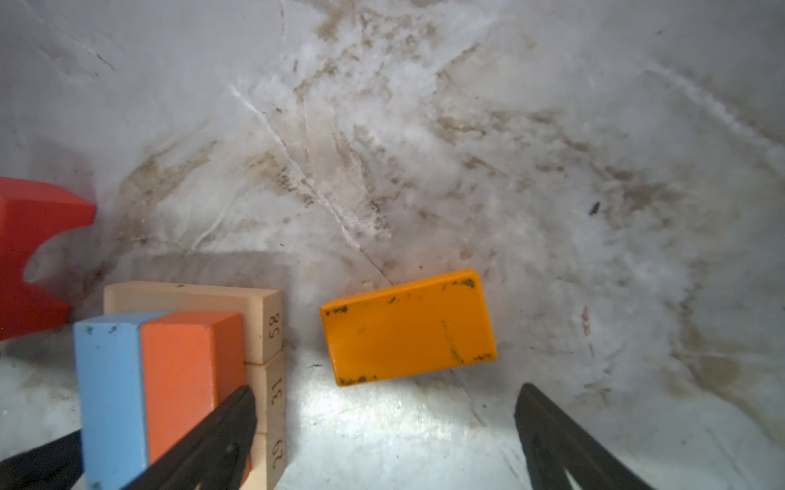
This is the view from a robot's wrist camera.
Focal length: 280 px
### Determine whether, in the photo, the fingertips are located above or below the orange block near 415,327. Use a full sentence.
The fingertips appear below the orange block near 415,327 in the photo.

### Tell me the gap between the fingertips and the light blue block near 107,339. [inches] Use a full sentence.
The separation between the fingertips and the light blue block near 107,339 measures 3.9 inches.

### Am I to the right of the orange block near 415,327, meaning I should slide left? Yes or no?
no

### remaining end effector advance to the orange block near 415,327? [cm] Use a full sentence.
In the gripper's forward direction, the gap from the tips to the orange block near 415,327 measures 1.1 centimetres.

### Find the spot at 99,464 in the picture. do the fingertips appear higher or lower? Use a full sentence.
The fingertips are higher in the picture.

